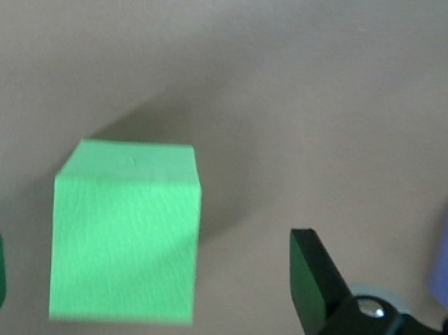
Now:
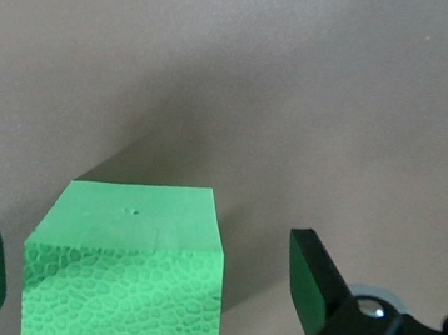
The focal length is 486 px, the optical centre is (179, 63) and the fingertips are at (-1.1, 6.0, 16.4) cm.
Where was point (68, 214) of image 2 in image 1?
[83, 162]
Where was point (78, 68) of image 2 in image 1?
[86, 52]
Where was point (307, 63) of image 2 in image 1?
[268, 48]
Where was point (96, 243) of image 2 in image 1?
[107, 181]
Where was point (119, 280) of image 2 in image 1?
[124, 209]
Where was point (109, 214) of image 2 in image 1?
[114, 162]
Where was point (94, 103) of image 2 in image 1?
[99, 80]
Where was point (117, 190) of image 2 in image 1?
[118, 146]
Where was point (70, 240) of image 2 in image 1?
[88, 179]
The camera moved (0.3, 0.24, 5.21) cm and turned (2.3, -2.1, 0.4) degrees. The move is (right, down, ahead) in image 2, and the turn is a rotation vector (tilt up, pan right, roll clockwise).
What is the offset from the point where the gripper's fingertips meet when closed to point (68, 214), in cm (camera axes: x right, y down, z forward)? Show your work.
Match in image 1: (83, 162)
Lens distortion: small
Corrected for the turn = (83, 162) rotated by (-2.3, 2.1, -0.4) degrees = (101, 182)
Shift in x = 101 - 68 = 33 px
Pixels from centre = 101 - 179 = -78 px
Depth = (focal length * move right - pixels from centre * move ahead) / shift = (486 * 0.3 - (-78) * 5.21) / 33 = (145.8 - (-406.38)) / 33 = 552.18 / 33 = 16.7 cm
Right of the camera = (x - centre x) * depth / focal length = (68 - 179) * 16.7 / 486 = -3.8 cm
Down from the camera = (y - centre y) * depth / focal length = (214 - 63) * 16.7 / 486 = 5.2 cm
Offset = (right, down, depth) - fingertips = (-3.8, 5.2, 16.7) - (-1.1, 6.0, 16.4) = (-2.7, -0.8, 0.3) cm
Between the fingers? maybe
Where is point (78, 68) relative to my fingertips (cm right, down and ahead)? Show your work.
Match in image 1: (86, 52)
Lens distortion: small
Corrected for the turn = (86, 52) rotated by (-2.3, 2.1, -0.4) degrees = (104, 72)
Shift in x = 104 - 78 = 26 px
Pixels from centre = 104 - 179 = -75 px
Depth = (focal length * move right - pixels from centre * move ahead) / shift = (486 * 0.3 - (-75) * 5.21) / 26 = (145.8 - (-390.75)) / 26 = 536.55 / 26 = 20.6 cm
Right of the camera = (x - centre x) * depth / focal length = (78 - 179) * 20.6 / 486 = -4.3 cm
Down from the camera = (y - centre y) * depth / focal length = (68 - 63) * 20.6 / 486 = 0.2 cm
Offset = (right, down, depth) - fingertips = (-4.3, 0.2, 20.6) - (-1.1, 6.0, 16.4) = (-3.2, -5.8, 4.2) cm
Between the fingers? no
